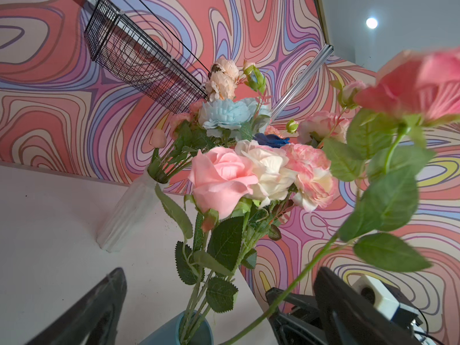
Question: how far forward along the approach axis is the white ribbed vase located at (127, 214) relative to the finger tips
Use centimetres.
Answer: 31.4

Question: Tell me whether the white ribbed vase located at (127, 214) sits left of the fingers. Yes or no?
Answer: Yes.

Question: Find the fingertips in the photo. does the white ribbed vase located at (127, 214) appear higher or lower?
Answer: Higher.

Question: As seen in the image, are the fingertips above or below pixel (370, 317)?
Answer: Above.

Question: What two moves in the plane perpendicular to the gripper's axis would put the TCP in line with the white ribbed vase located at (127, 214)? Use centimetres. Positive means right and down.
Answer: [-22.6, 21.9]

